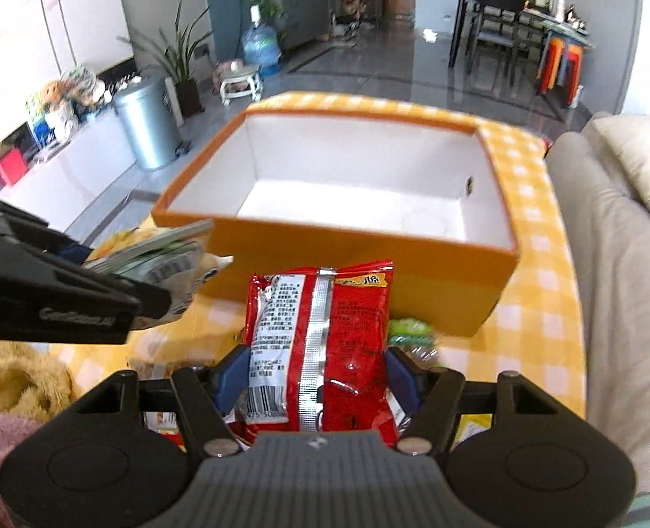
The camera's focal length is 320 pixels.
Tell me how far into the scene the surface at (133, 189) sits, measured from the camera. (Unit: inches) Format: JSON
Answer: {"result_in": 49.0}
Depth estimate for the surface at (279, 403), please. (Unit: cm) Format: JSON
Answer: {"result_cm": 11.7}
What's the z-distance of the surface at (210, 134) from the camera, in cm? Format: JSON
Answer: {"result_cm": 153.5}
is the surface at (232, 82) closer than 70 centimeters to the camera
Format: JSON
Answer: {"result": false}
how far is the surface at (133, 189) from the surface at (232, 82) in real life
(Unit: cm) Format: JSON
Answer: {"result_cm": 101.5}
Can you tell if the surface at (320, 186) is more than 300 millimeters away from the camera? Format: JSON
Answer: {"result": true}
